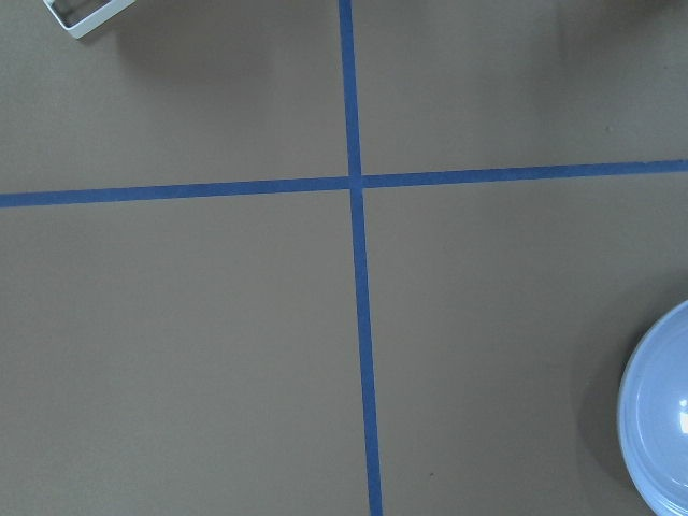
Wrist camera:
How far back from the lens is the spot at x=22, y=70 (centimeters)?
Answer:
~37.0 cm
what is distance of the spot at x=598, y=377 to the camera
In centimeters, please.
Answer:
~39.4 cm
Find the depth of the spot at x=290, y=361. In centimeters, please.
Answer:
~37.9 cm
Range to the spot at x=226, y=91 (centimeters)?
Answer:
~38.0 cm
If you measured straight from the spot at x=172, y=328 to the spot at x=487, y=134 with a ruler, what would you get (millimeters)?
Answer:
~283 mm
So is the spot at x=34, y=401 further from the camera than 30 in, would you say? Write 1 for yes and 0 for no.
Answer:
0
